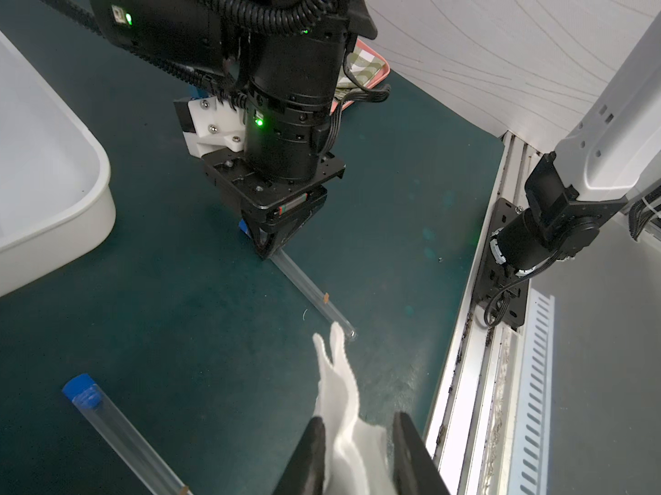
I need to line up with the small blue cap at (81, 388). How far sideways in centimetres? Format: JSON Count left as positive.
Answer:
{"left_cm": 19.2}
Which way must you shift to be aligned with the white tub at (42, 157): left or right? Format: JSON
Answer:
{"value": "left"}
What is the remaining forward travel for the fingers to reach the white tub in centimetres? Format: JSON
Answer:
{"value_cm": 23.1}
